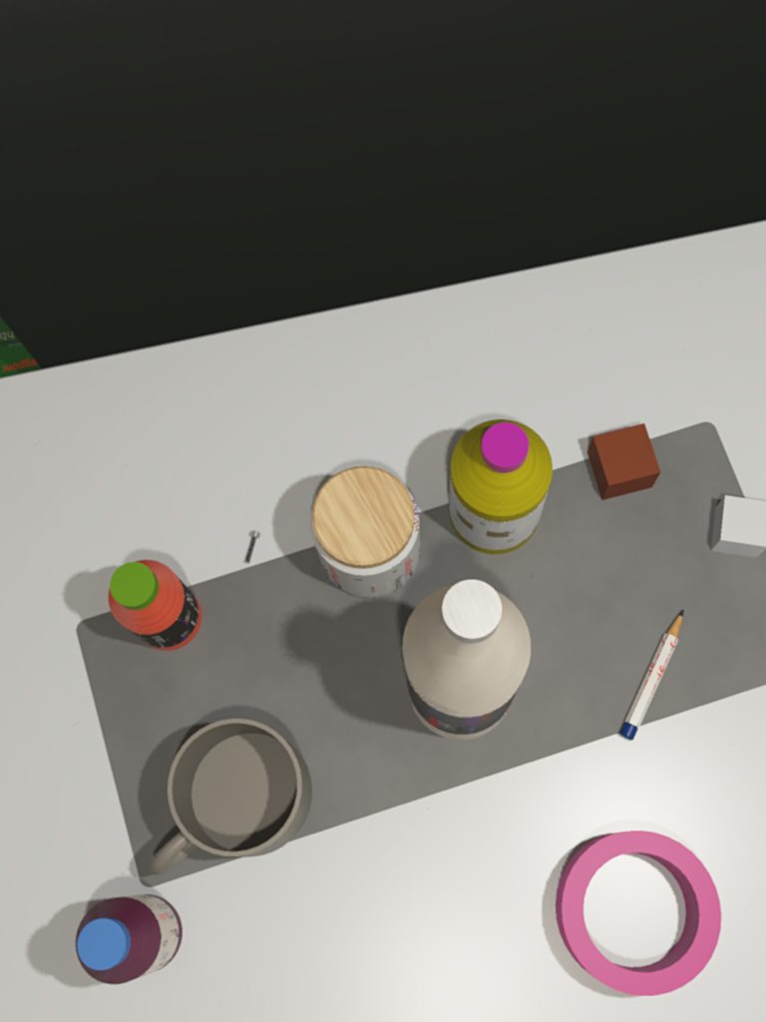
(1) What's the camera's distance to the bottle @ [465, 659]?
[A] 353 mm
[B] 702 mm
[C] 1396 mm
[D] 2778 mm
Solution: B
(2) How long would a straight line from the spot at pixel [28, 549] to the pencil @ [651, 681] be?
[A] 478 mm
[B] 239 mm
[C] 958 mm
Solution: A
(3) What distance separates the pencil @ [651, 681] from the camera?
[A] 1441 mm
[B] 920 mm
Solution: B
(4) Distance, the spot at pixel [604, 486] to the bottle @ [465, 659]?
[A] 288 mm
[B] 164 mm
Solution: A
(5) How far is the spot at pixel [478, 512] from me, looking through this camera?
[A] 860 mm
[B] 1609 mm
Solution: A
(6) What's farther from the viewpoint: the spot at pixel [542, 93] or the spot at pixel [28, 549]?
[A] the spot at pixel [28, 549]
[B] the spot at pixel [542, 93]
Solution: B
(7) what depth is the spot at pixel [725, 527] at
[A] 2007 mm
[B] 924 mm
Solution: B
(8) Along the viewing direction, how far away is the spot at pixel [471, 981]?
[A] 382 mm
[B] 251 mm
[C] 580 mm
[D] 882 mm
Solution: D
